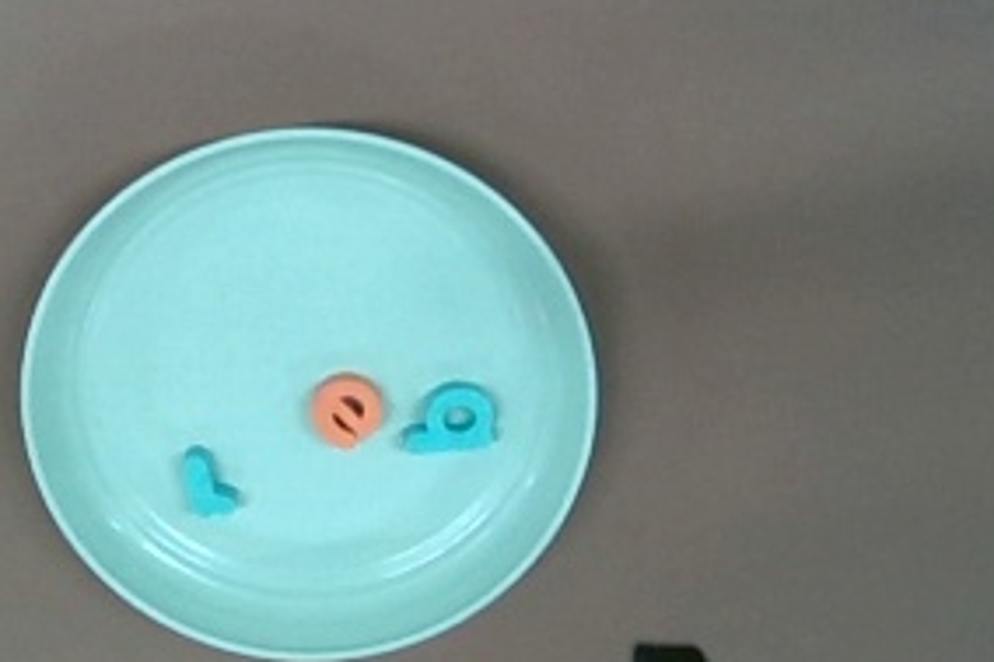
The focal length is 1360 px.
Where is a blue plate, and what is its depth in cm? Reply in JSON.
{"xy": [267, 264], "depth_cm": 47.2}
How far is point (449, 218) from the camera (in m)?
0.47
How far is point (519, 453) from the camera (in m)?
0.48
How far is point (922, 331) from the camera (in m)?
0.48
